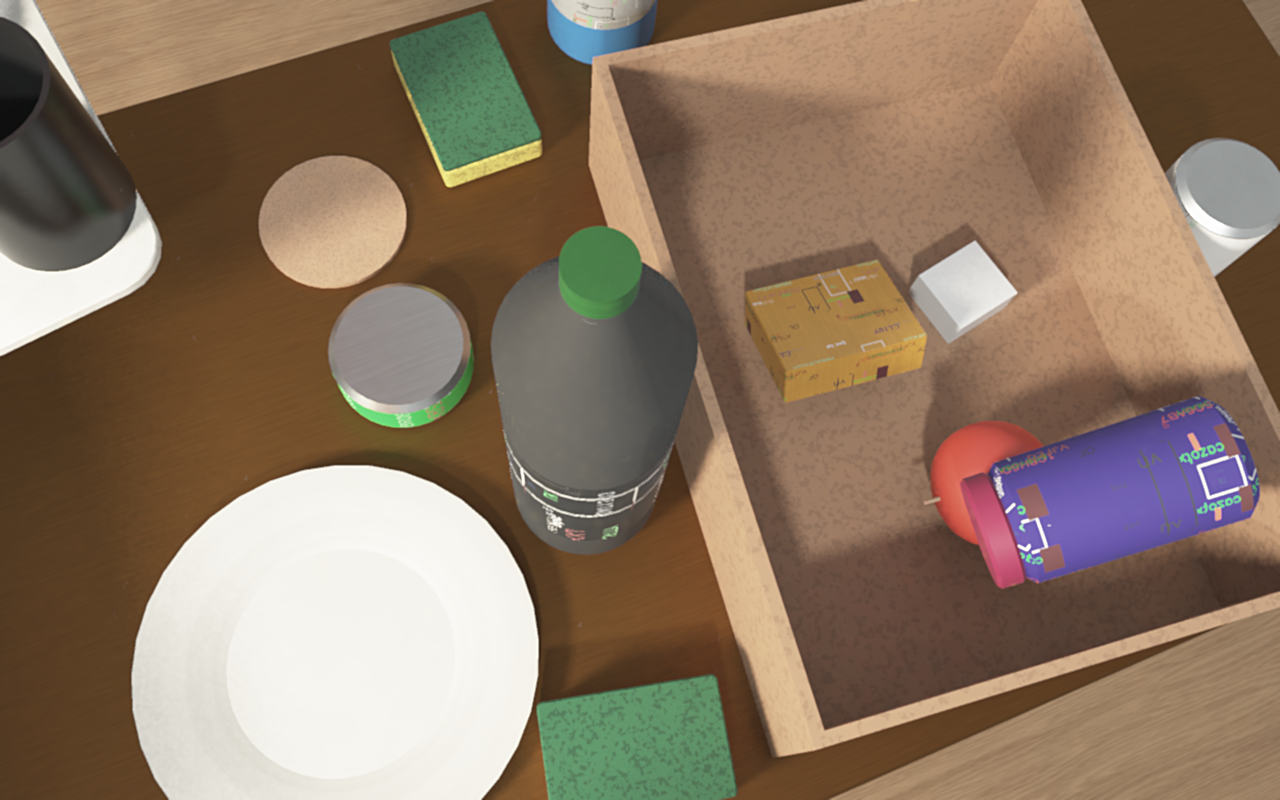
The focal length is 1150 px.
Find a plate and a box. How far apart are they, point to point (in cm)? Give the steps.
Plate: at (336, 647), depth ≈ 66.4 cm
Box: at (833, 330), depth ≈ 69.9 cm
Offset across the image ≈ 34.6 cm
Depth offset = 69.9 − 66.4 = 3.5 cm
Distance = √(offset across the image² + depth offset²) = √(34.6² + 3.5²) = 34.8 cm
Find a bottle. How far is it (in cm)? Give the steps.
Position in the image: (591, 389)
Edges: (500, 405), (693, 373)
Span in the image = √((693 − 500)² + (405 − 373)²) = 196 px
Actual span ≈ 8.2 cm
Distance from the camera = focal length × actual span / span in the image = 1150 × 8.2 / 196 = 48.1 cm
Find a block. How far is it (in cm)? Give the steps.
Position in the image: (961, 292)
Edges: (939, 263), (984, 320)
Span in the image = √((984 − 939)² + (320 − 263)²) = 73 px
Actual span ≈ 4.7 cm
Distance from the camera = focal length × actual span / span in the image = 1150 × 4.7 / 73 = 74.0 cm
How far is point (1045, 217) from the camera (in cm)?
78.6
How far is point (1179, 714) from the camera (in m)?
1.300
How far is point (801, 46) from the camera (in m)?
0.706
